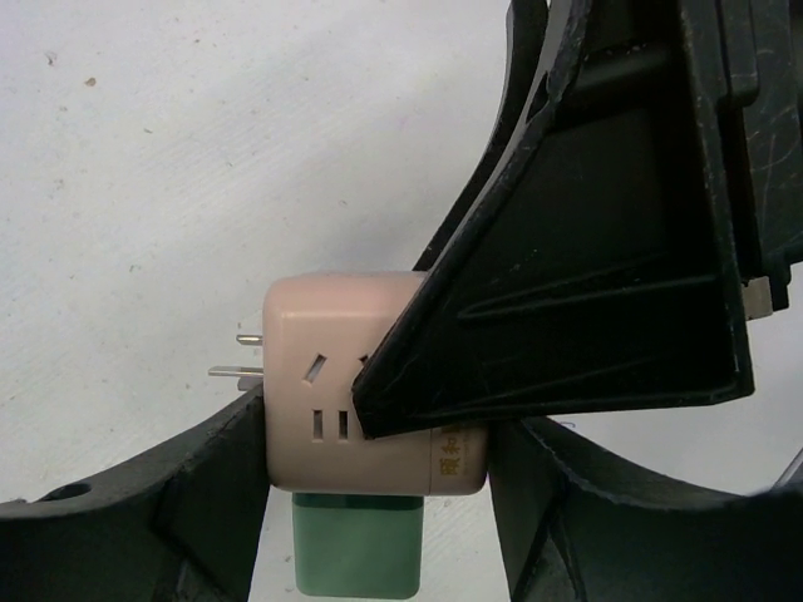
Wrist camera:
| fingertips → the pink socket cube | 3.1 cm |
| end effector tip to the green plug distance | 5.1 cm |
